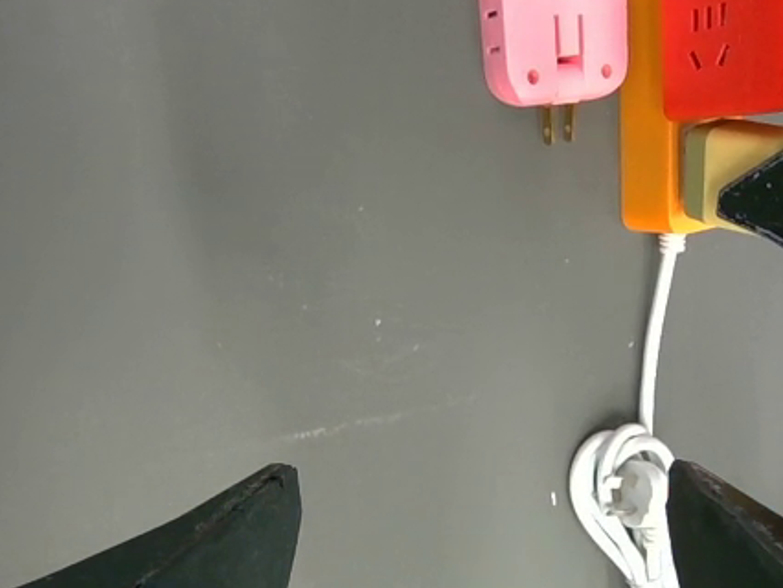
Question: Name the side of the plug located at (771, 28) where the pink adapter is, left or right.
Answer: left

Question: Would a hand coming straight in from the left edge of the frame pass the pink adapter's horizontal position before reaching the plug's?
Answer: yes

